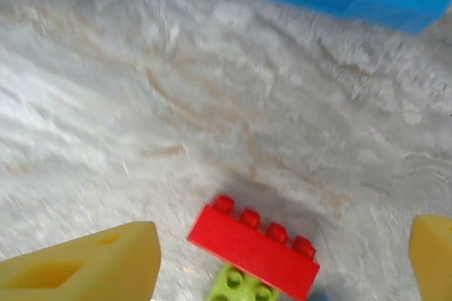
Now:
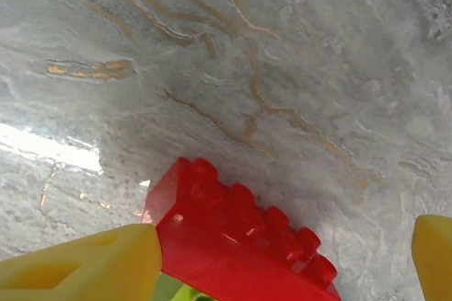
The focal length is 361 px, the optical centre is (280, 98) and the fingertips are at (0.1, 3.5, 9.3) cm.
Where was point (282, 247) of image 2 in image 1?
[275, 233]
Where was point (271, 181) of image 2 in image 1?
[273, 207]
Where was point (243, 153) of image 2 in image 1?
[251, 190]
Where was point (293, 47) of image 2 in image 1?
[269, 121]
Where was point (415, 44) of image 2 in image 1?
[344, 105]
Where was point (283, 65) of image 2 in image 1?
[266, 132]
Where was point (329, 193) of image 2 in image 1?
[315, 212]
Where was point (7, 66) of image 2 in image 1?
[123, 156]
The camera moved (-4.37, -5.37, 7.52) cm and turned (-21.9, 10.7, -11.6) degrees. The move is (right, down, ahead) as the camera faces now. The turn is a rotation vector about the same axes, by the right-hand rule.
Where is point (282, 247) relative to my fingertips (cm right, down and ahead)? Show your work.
Same point in image 1: (275, 233)
Lens distortion: small
Without the rotation = (275, 233) rotated by (21.9, -10.7, 11.6) degrees = (196, 81)
Shift in y = 81 - 247 = -166 px
Pixels from centre = 81 - 98 = -17 px
Depth = (focal length * move down - pixels from centre * move ahead) / shift = (361 * (-5.37) - (-17) * 7.52) / (-166) = (-1938.57 - (-127.84)) / (-166) = -1810.73 / (-166) = 10.9 cm
Right of the camera = (x - centre x) * depth / focal length = (282 - 280) * 10.9 / 361 = 0.1 cm
Down from the camera = (y - centre y) * depth / focal length = (247 - 98) * 10.9 / 361 = 4.5 cm
From the fingertips = (right, down, depth) - fingertips = (0.1, 4.5, 10.9) - (0.1, 3.5, 9.3) = (0.0, 1.0, 1.6) cm
Between the fingers? maybe
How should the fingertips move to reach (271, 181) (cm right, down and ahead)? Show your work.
Same point in image 1: (273, 207)
Lens distortion: small
Without the rotation = (273, 207) rotated by (21.9, -10.7, 11.6) degrees = (198, 57)
Shift in y = 57 - 181 = -124 px
Pixels from centre = 57 - 98 = -41 px
Depth = (focal length * move down - pixels from centre * move ahead) / shift = (361 * (-5.37) - (-41) * 7.52) / (-124) = (-1938.57 - (-308.32)) / (-124) = -1630.25 / (-124) = 13.1 cm
Right of the camera = (x - centre x) * depth / focal length = (271 - 280) * 13.1 / 361 = -0.3 cm
Down from the camera = (y - centre y) * depth / focal length = (181 - 98) * 13.1 / 361 = 3.0 cm
From the fingertips = (right, down, depth) - fingertips = (-0.3, 3.0, 13.1) - (0.1, 3.5, 9.3) = (-0.4, -0.5, 3.8) cm
Between the fingers? no
